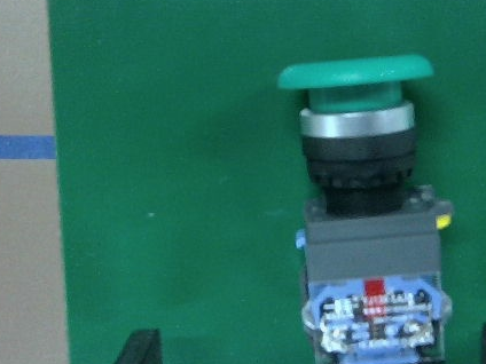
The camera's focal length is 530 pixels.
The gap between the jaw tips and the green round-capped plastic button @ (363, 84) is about 8.0 centimeters.
